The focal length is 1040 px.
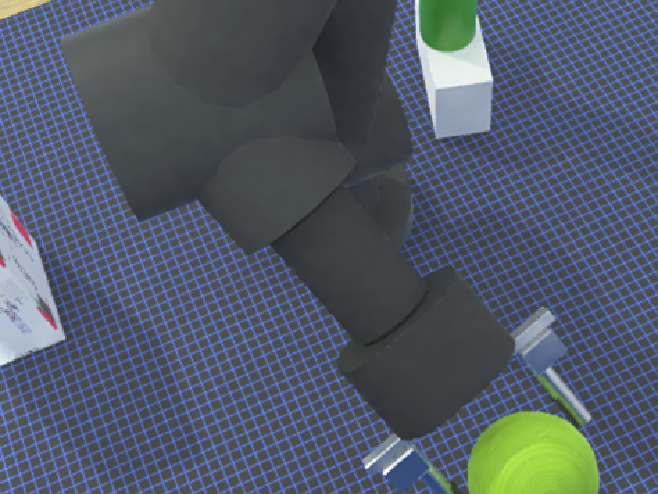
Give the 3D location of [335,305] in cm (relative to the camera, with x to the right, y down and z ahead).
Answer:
(0.3, 2.8, 48.8)

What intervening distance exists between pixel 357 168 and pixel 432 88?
0.158 meters

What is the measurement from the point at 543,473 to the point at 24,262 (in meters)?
0.451

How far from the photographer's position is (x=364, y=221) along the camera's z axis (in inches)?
19.12

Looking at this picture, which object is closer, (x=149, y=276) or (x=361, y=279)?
(x=361, y=279)

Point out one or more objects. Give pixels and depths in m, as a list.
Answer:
- cylinder [446, 4]: 0.780 m

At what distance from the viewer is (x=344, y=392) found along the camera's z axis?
775mm

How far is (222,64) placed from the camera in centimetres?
42.3

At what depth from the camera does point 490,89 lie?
2.699 feet

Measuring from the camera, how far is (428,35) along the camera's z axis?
0.821m

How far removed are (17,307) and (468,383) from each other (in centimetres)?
40.1

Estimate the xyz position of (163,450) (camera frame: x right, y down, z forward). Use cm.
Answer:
(-12.2, 15.0, 76.8)

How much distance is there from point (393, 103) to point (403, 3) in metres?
0.284

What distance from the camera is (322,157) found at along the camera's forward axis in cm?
46.7

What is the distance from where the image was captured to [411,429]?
49.0 centimetres

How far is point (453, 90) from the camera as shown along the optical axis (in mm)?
819
